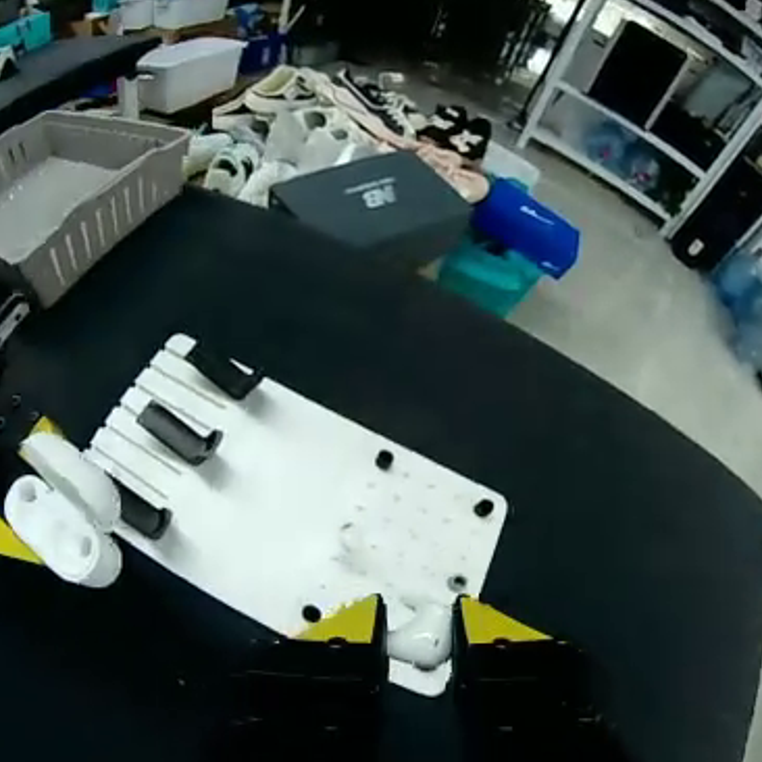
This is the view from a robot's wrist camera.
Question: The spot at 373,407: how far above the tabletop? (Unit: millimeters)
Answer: ~0 mm.

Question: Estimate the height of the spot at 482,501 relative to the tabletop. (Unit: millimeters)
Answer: ~17 mm.

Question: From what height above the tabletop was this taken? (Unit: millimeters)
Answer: ~298 mm.

